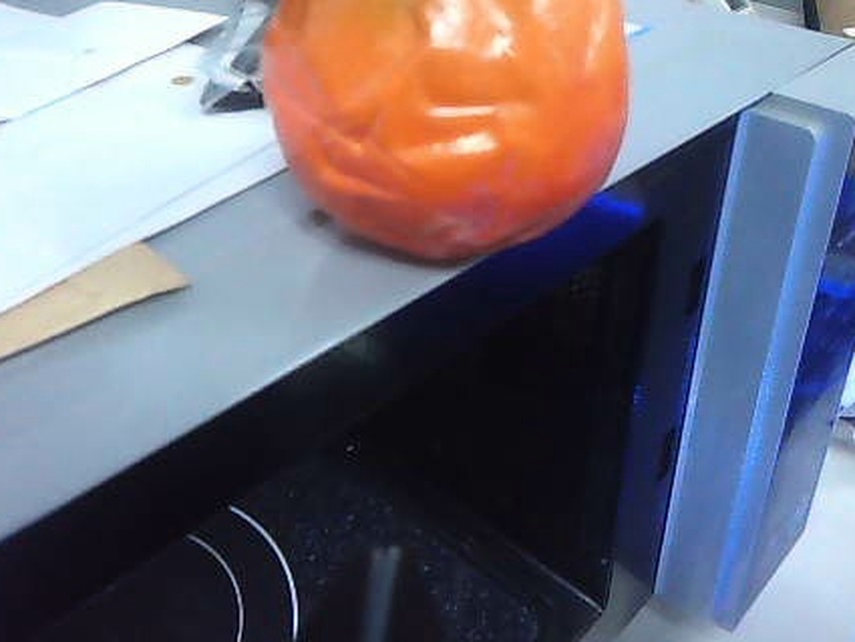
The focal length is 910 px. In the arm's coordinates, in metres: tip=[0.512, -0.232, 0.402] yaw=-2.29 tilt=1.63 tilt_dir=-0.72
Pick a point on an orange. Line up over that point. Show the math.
Orange: pixel (447, 71)
Where the gripper would land: below the image
Gap right in the image ≈ 0.004 m
Gap up in the image ≈ 0.088 m
Image right, in the arm's axes = (cos(yaw), sin(yaw)) = (cos(-2.29), sin(-2.29)) = (-0.659, -0.752)
Image up, in the arm's axes = (-sin(yaw), cos(yaw)) = (0.752, -0.659)
Move = gap right × image right + gap up × image up = 0.004 × (-0.659, -0.752) + 0.088 × (0.752, -0.659) = (0.064, -0.061) m
New position = tip + move = (0.512, -0.232) + (0.064, -0.061) = (0.576, -0.293) m
Distance to move = √(0.064² + (-0.061)²) = 0.088 m
Lined up already (within 0.02 m)? 0.088 ≥ 0.02, so no
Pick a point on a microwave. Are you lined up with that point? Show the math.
Microwave: pixel (318, 314)
Where the gripper would land: below the image
Gap right in the image ≈ -0.023 m
Gap up in the image ≈ 0.087 m
Image right, in the arm's axes = (cos(yaw), sin(yaw)) = (cos(-2.29), sin(-2.29)) = (-0.659, -0.752)
Image up, in the arm's axes = (-sin(yaw), cos(yaw)) = (0.752, -0.659)
Move = gap right × image right + gap up × image up = -0.023 × (-0.659, -0.752) + 0.087 × (0.752, -0.659) = (0.081, -0.040) m
New position = tip + move = (0.512, -0.232) + (0.081, -0.040) = (0.593, -0.272) m
Distance to move = √(0.081² + (-0.040)²) = 0.090 m
Lined up (within 0.02 m)? 0.090 ≥ 0.02, so no
